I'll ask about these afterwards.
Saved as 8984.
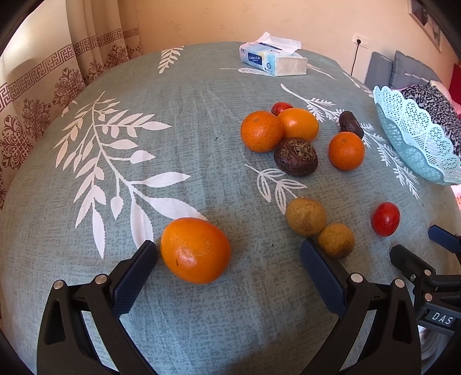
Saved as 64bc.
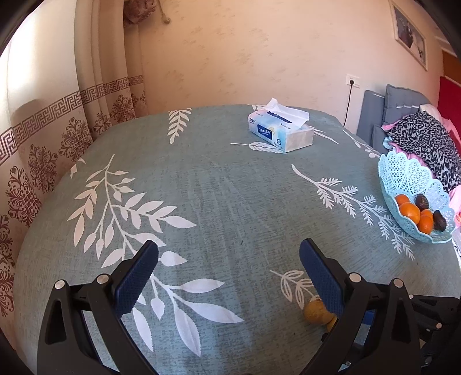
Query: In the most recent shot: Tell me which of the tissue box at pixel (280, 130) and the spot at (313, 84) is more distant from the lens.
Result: the spot at (313, 84)
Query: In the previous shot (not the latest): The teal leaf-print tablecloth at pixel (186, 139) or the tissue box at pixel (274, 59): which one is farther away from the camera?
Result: the tissue box
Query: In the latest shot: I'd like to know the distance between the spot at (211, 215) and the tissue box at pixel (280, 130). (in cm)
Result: approx. 21.1 cm
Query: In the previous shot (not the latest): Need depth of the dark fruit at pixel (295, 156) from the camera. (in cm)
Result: approx. 13.4 cm
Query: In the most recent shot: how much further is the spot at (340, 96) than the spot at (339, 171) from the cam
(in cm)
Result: approx. 76.1 cm
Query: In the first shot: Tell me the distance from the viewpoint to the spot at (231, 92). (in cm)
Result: approx. 23.0 cm
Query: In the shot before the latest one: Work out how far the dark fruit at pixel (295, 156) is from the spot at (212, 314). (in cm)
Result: approx. 12.8 cm
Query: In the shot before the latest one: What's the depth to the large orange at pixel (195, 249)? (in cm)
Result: approx. 8.4 cm
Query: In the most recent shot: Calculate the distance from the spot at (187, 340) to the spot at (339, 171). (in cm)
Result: approx. 34.5 cm
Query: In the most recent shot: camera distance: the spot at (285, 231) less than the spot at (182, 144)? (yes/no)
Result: yes
